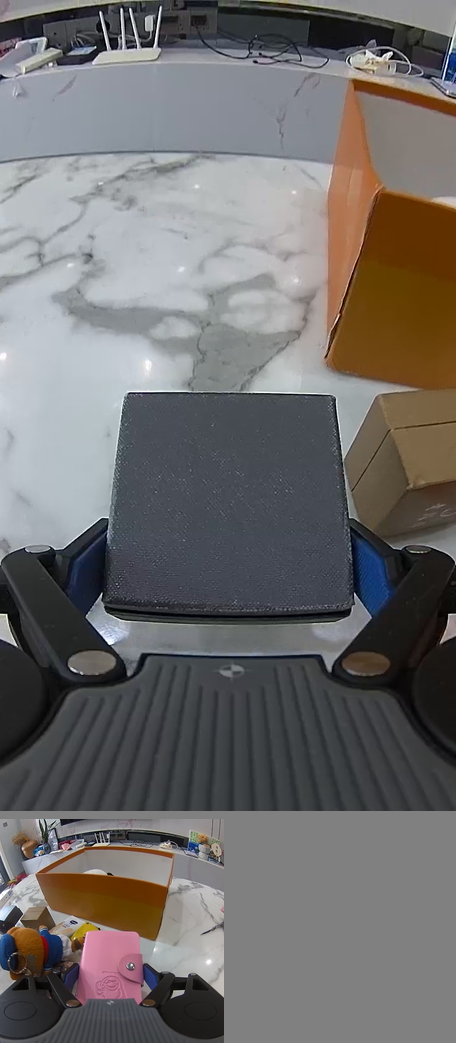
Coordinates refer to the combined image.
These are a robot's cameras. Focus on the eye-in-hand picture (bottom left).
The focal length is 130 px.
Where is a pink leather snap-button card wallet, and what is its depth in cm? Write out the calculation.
Location: (112, 956)
Endpoints: (79, 967), (142, 966)
Size in the image = √((142 − 79)² + (967 − 966)²) = 63 px
Actual size ≈ 6.5 cm
Depth = focal length × actual size ÷ size in the image = 130 × 6.5 ÷ 63 = 13.4 cm
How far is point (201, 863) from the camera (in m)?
0.928
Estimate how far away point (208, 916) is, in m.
0.269
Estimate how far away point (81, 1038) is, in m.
0.034
